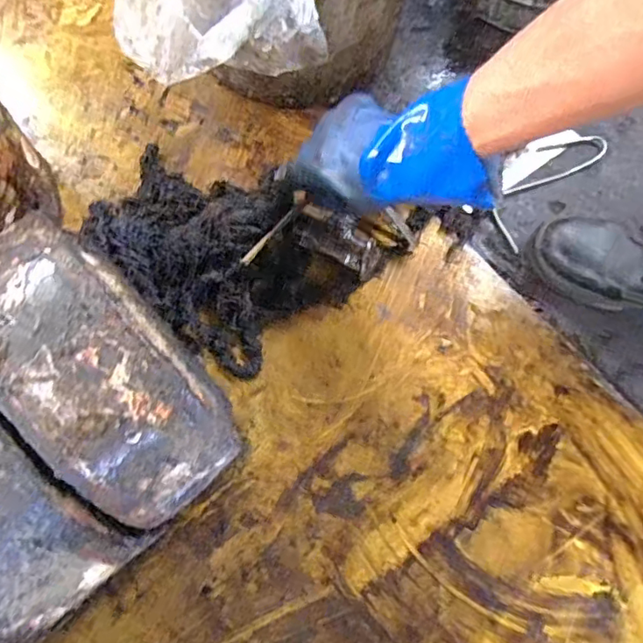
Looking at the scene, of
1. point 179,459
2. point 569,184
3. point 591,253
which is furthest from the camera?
point 569,184

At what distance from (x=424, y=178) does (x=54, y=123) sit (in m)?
0.502

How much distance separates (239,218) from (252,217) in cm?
1.4

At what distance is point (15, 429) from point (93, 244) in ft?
0.917

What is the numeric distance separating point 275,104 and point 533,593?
0.633 meters

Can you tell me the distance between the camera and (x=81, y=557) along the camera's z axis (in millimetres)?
354

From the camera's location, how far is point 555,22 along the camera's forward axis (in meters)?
0.346

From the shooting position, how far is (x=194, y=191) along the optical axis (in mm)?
645

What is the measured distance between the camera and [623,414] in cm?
59.5

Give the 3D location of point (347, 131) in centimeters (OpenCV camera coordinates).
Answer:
(2.4, -17.9, 51.1)

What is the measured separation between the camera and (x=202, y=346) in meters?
0.593

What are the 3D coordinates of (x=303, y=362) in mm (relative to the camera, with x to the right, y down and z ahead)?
(-20, 45, 600)

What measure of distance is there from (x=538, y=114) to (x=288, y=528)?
0.435m

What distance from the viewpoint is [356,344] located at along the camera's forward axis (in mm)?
611

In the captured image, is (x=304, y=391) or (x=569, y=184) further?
(x=569, y=184)

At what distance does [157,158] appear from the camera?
65.8 centimetres

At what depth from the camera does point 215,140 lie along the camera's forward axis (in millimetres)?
688

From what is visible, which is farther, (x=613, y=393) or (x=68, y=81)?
(x=68, y=81)

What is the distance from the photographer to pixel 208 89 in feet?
2.329

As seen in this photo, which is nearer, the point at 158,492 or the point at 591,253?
the point at 158,492

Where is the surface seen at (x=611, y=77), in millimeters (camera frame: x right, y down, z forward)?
(175, -147, 328)

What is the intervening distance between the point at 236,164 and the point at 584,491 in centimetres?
54.3

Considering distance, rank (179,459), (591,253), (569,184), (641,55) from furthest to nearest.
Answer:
1. (569,184)
2. (591,253)
3. (179,459)
4. (641,55)
